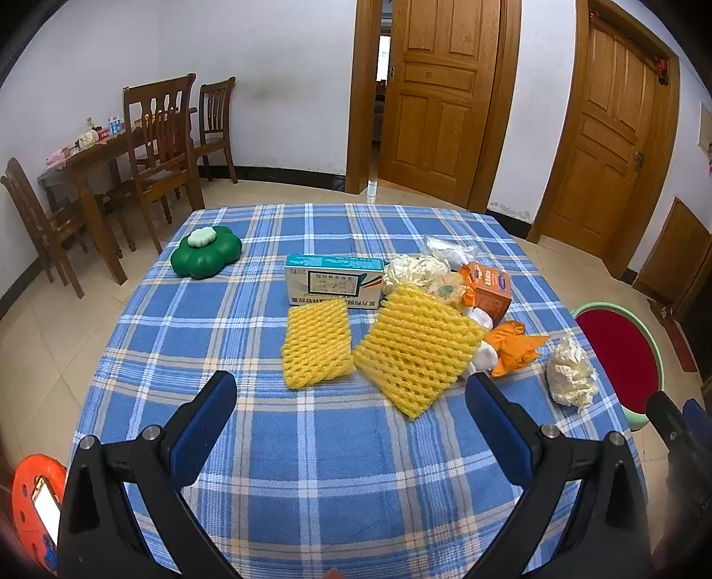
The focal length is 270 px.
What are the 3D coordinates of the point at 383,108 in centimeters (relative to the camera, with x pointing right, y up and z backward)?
(24.8, 151.4, -185.5)

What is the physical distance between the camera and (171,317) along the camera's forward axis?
0.806 ft

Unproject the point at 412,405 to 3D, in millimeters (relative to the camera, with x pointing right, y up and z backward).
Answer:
(43, -80, -184)

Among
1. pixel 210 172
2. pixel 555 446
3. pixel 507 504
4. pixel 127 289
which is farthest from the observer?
pixel 210 172

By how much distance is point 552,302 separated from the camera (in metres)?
0.294

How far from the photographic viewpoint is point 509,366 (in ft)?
0.603

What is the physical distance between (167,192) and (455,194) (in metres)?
1.853

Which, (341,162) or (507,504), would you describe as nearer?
(507,504)

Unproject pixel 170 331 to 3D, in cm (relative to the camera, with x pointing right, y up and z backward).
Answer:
(-18.7, -3.7, -23.3)

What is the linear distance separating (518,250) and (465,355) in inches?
12.20

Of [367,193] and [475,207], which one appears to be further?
[367,193]

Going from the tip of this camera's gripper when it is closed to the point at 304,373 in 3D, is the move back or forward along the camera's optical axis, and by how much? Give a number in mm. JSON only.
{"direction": "forward", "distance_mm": 70}

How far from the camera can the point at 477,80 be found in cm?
122.5

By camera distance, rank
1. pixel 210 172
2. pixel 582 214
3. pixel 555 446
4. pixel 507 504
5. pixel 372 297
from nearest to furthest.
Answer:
pixel 555 446 → pixel 507 504 → pixel 372 297 → pixel 582 214 → pixel 210 172

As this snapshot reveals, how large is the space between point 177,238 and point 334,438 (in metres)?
0.372

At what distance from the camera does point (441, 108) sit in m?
1.509

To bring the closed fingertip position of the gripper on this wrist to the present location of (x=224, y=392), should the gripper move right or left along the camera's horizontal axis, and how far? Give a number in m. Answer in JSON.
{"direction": "left", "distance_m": 0.050}

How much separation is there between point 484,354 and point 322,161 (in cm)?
191.1

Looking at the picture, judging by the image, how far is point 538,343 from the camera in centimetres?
17.9

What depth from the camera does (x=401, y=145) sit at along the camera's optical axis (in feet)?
6.065

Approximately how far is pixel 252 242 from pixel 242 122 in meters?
1.999

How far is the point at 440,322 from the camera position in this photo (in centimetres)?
18.5

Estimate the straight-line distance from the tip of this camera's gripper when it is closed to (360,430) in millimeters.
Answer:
82

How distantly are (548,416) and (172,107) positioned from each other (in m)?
1.559

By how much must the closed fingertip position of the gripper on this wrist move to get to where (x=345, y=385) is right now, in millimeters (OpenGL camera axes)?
(-5, -37, -79)

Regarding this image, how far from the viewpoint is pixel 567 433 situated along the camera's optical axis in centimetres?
16.5

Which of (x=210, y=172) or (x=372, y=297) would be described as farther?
(x=210, y=172)
